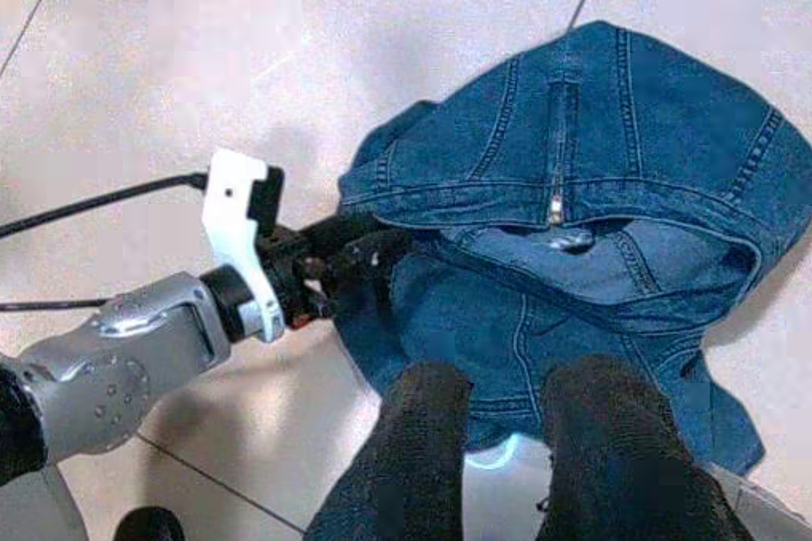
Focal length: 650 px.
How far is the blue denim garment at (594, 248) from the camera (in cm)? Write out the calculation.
True size ≈ 31.0 cm
Edges: (341, 185), (751, 288)
Apparent size = √((751 − 341)² + (288 − 185)²) = 423 px
Distance from the camera = focal length × true size ÷ apparent size = 650 × 31.0 ÷ 423 = 47.6 cm
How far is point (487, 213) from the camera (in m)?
0.480
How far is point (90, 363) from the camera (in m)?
0.323
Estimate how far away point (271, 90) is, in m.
0.600
